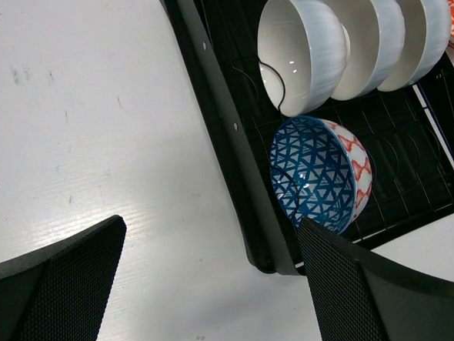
The forward distance from the fingertips along the tool axis to the blue-patterned bowl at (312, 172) is 14 cm.
In this image, the blue-patterned bowl sits on the gripper's right.
